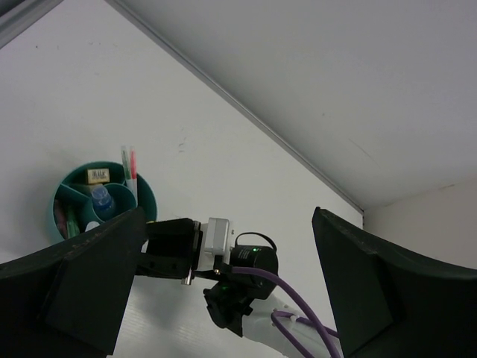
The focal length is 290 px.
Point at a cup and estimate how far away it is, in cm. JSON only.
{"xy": [147, 190], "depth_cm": 48.3}
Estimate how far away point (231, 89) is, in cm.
87.3
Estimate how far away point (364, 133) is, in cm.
89.9
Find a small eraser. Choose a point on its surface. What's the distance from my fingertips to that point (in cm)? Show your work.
Where the fingertips would meet: at (228, 215), depth ≈ 14.9 cm
Small eraser: at (98, 177), depth ≈ 44.8 cm
Ahead = object depth - fingertip depth = 44.8 - 14.9 = 29.9 cm
Right of the fingertips ≈ -21.4 cm
Down from the fingertips ≈ -2.2 cm
Distance = √(ahead² + right² + down²) = √(29.9² + (-21.4)² + (-2.2)²) = 36.8 cm
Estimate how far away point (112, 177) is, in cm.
47.3
